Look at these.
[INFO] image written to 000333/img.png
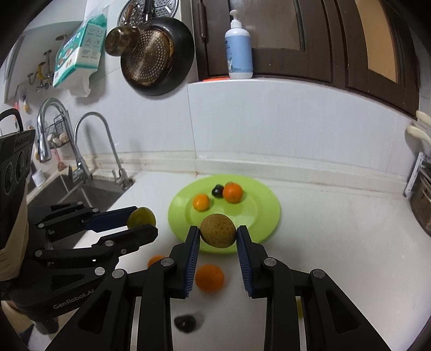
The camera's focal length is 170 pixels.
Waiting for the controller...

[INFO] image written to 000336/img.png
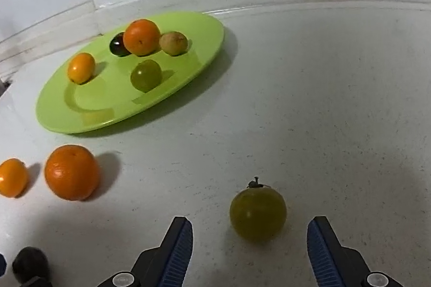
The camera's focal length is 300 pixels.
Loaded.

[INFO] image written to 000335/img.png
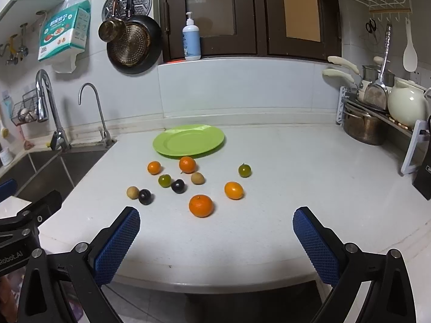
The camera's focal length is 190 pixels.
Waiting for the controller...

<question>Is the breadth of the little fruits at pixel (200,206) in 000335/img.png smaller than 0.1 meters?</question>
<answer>yes</answer>
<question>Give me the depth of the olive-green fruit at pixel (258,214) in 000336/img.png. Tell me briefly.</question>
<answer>The camera is 0.134 meters from the olive-green fruit at pixel (258,214) in 000336/img.png.</answer>
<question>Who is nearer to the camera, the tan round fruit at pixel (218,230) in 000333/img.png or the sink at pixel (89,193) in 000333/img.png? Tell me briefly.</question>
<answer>The tan round fruit is nearer.</answer>
